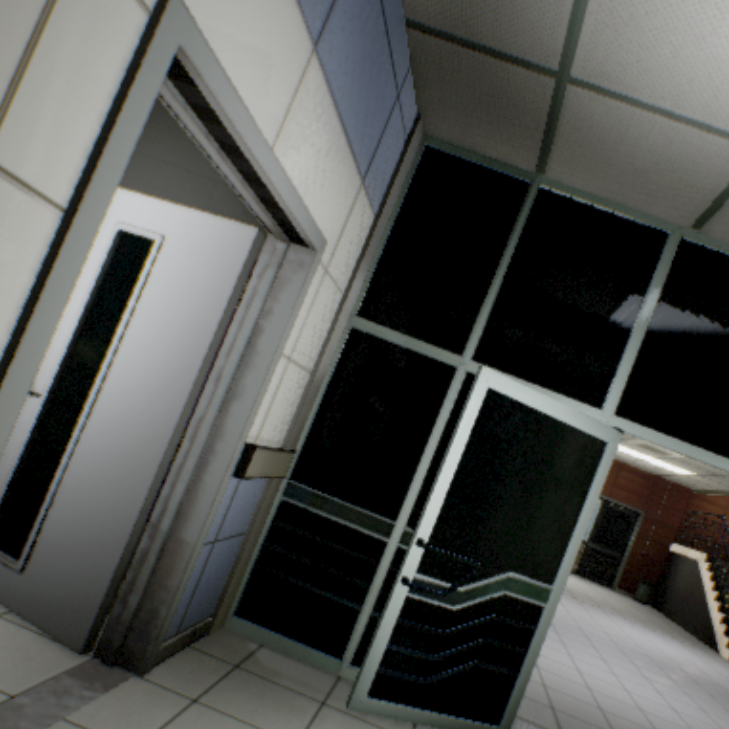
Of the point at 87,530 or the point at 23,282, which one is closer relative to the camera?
the point at 23,282

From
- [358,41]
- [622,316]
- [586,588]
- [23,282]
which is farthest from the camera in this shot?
[586,588]

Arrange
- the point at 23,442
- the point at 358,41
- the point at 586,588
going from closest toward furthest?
the point at 358,41 → the point at 23,442 → the point at 586,588

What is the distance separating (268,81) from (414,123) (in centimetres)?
185

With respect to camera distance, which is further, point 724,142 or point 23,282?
point 724,142

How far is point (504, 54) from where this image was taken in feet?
9.93

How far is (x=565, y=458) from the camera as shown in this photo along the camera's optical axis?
3.42 m

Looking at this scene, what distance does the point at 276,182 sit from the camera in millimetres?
2376

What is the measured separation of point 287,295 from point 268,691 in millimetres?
1978

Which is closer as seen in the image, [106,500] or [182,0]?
[182,0]

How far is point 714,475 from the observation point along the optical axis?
38.3 feet

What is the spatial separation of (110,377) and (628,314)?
289 cm

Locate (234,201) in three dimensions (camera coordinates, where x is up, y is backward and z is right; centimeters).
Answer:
(96, -402, -76)

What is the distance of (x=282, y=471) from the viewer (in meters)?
3.62

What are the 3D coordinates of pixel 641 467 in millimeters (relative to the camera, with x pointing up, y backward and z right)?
(-2725, -15066, 7315)

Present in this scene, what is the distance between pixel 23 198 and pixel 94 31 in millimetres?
381

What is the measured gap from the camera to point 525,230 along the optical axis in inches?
151

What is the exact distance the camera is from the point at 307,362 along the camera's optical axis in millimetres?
3532

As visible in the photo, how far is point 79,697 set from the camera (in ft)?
8.05

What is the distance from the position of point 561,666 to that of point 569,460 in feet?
10.5

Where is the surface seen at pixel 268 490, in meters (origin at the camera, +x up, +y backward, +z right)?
(-0.75, -3.59, -0.54)

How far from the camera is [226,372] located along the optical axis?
2.93 m

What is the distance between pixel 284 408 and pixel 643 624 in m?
10.3
